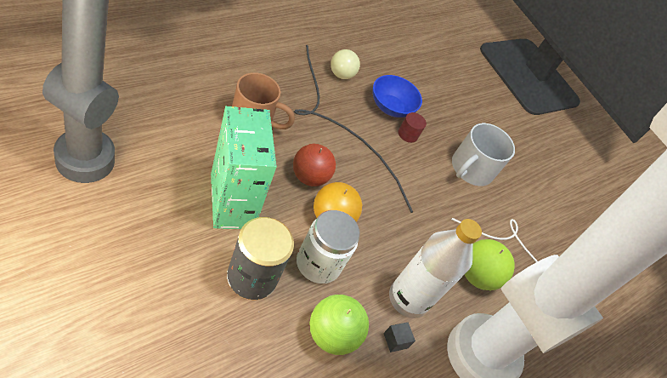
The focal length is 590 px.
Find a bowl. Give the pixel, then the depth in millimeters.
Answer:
(396, 95), 1177 millimeters

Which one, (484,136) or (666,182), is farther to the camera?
(484,136)

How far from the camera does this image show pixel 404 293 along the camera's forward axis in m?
0.865

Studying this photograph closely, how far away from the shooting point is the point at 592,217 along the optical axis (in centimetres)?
114.5

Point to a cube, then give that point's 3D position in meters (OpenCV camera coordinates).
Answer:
[398,336], at (0.093, 0.209, 0.840)

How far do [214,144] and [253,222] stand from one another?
0.248 metres

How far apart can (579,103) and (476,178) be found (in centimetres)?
42.6

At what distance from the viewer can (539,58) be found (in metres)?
1.328

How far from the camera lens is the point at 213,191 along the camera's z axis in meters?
0.902

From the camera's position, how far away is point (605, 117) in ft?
4.440

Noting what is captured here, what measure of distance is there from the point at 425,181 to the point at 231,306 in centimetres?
43.3

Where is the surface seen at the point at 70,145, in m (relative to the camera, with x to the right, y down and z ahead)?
(-0.370, -0.061, 0.830)

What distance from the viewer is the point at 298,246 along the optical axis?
91.4 centimetres

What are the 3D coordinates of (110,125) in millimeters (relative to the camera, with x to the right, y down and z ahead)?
(-356, -101, 942)

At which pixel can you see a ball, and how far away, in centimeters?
(345, 64), 112.4 centimeters

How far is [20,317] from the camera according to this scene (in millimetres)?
735

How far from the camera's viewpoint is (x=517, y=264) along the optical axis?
1.021m

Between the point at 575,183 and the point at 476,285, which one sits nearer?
the point at 476,285

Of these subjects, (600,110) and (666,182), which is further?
(600,110)

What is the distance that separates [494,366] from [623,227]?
371mm
